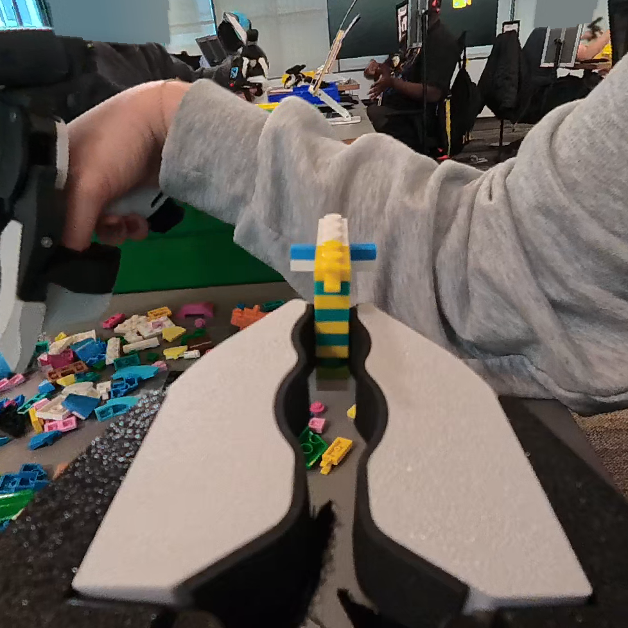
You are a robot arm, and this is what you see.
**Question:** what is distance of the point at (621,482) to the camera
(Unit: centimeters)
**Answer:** Depth: 112.8 cm.

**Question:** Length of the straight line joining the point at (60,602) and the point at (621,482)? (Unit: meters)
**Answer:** I'd say 1.338 m.

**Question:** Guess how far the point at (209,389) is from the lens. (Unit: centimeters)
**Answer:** 9.6 cm from the camera.

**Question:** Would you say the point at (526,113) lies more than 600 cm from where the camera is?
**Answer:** No

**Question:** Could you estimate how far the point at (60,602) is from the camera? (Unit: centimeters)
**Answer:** It's about 6.1 cm away.

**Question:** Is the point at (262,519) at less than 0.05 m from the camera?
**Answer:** No

